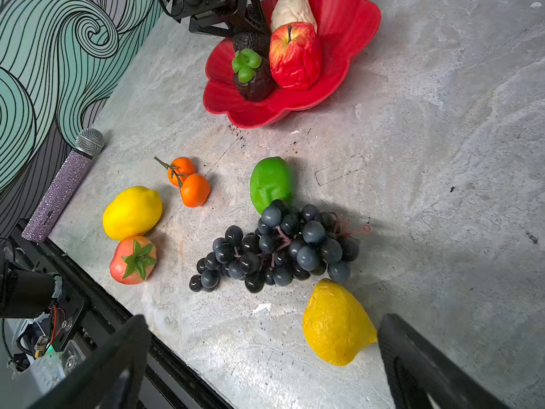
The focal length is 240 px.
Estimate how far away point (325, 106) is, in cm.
32.1
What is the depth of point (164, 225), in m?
0.365
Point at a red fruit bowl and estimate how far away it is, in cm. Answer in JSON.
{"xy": [348, 17], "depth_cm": 32.9}
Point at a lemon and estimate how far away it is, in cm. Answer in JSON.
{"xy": [338, 328], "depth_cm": 17.2}
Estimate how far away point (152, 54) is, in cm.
63.9
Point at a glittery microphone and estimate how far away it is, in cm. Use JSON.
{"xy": [68, 179], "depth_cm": 50.4}
